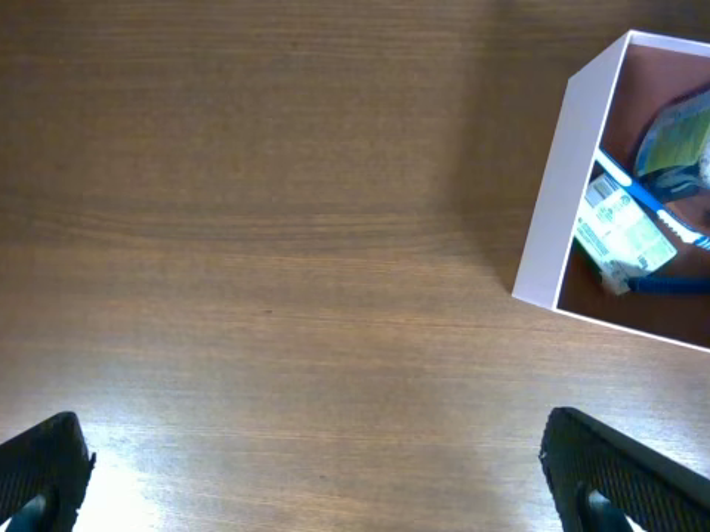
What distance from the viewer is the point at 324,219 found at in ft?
1.407

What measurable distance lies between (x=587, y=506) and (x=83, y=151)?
1.583 ft

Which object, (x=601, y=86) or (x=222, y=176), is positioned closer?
(x=601, y=86)

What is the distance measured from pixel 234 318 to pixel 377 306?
131 millimetres

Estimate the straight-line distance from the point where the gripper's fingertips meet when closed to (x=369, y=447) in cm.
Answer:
36.4

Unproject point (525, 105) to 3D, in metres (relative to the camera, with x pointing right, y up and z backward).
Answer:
(0.145, 0.137, -0.420)

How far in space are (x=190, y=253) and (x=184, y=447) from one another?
0.599ft

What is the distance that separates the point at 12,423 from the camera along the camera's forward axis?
446 millimetres

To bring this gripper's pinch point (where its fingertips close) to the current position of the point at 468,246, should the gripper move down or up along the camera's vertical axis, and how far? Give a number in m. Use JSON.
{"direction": "up", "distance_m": 0.051}

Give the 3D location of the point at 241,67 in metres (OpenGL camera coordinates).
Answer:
(-0.103, 0.180, -0.427)

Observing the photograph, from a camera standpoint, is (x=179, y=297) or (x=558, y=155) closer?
(x=558, y=155)

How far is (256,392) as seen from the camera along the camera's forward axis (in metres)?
0.436

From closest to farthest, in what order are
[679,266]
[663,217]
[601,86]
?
[601,86] < [663,217] < [679,266]

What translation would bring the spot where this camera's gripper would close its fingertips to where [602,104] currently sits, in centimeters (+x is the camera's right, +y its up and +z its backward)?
(17.3, 14.3, -23.7)

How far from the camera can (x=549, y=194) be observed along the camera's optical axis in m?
0.390

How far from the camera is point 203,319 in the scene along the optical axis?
43.6cm

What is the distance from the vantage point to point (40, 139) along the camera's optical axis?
1.431 ft

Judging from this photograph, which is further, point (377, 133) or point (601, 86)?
point (377, 133)

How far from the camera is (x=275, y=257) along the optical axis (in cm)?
43.2

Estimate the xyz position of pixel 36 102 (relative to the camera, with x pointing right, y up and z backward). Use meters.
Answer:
(-0.304, 0.156, -0.435)

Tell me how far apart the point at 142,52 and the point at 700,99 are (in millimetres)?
449

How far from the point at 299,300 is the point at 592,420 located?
357mm

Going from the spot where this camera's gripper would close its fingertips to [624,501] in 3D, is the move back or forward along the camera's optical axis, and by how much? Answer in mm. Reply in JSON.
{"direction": "back", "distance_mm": 20}

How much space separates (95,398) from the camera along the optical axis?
17.41 inches

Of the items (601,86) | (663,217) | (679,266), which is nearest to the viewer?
(601,86)

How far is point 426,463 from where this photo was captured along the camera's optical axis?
0.433 meters

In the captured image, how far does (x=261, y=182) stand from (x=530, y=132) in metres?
0.238
